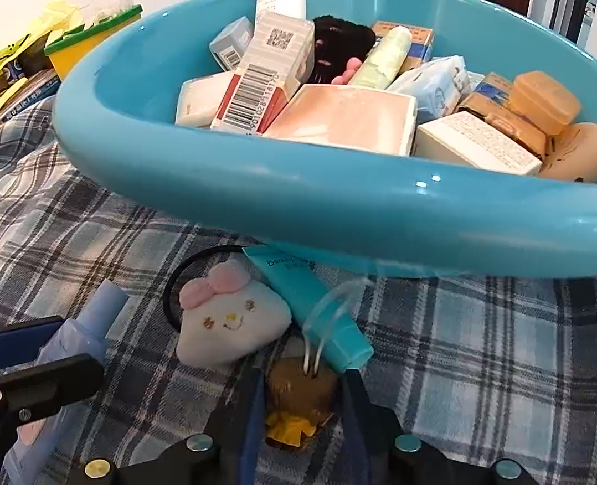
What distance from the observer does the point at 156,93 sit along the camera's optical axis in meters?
0.190

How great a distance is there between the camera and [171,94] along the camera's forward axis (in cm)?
20.3

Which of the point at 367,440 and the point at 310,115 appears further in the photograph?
the point at 310,115

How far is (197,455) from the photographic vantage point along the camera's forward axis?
6.7cm

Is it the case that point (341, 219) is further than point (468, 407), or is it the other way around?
point (468, 407)

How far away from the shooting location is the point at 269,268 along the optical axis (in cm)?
14.2

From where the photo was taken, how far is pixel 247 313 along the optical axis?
124 mm

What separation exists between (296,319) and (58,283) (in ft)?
0.452

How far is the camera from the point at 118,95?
14.8cm

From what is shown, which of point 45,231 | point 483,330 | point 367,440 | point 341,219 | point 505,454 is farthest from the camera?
point 45,231

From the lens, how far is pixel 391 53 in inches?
8.13

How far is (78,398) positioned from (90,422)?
0.030 metres

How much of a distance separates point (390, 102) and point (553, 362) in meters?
0.144

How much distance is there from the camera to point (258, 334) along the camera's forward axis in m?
0.122

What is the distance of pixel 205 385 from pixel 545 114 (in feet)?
0.751

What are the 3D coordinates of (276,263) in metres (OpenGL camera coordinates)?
(-0.009, -0.009, -0.144)

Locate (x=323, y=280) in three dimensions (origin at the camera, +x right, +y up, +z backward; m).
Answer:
(0.011, -0.017, -0.155)

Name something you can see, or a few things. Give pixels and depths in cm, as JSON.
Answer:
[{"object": "white plush bunny", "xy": [232, 326], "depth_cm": 12.1}, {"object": "teal tube", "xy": [315, 298], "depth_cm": 13.3}, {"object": "small brown figurine", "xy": [300, 383], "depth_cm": 10.9}]
